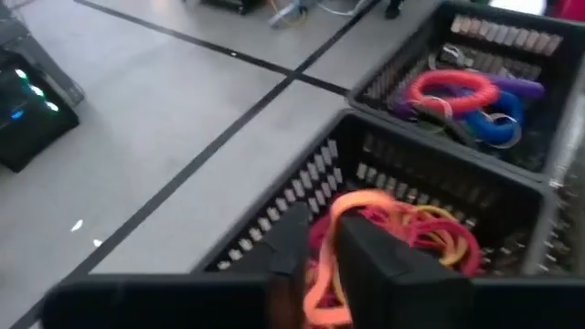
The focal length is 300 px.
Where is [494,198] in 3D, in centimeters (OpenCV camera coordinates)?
(10.1, 1.6, 14.8)

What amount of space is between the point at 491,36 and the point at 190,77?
2.15 metres

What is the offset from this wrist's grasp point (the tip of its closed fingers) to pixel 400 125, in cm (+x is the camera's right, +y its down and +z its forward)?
(4.9, -4.2, 5.6)

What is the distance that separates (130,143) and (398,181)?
6.141 ft

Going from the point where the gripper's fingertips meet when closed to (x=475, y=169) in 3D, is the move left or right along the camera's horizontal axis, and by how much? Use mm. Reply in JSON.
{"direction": "right", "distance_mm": 80}

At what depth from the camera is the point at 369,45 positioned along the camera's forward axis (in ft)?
6.98

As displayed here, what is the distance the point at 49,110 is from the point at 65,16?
1988 millimetres

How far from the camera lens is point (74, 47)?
2585mm

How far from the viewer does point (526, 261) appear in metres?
0.12

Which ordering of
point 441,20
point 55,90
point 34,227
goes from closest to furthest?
point 441,20, point 34,227, point 55,90

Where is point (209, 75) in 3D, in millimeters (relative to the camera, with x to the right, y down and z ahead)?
(-603, -650, 2092)

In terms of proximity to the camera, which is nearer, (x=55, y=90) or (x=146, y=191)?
(x=146, y=191)

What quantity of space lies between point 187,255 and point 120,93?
1438 millimetres

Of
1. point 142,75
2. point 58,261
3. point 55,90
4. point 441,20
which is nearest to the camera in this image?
point 441,20

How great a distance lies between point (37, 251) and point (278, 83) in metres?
1.54

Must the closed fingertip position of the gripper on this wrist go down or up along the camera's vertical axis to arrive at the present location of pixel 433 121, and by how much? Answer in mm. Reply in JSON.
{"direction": "up", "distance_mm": 50}

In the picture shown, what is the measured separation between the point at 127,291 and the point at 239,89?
2.02 meters

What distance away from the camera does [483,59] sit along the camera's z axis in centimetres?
24.7

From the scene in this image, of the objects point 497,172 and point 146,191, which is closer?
point 497,172

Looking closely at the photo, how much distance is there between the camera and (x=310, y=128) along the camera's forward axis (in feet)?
5.42

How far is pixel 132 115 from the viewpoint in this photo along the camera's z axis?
1896 millimetres

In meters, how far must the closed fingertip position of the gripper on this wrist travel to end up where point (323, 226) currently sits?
0.07

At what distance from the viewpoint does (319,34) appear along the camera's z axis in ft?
7.47

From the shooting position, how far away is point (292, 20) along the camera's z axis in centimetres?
245.3

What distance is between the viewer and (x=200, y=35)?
2.48 m

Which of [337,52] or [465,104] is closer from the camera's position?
[465,104]

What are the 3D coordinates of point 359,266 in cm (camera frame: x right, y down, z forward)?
(1.6, 2.5, 7.4)
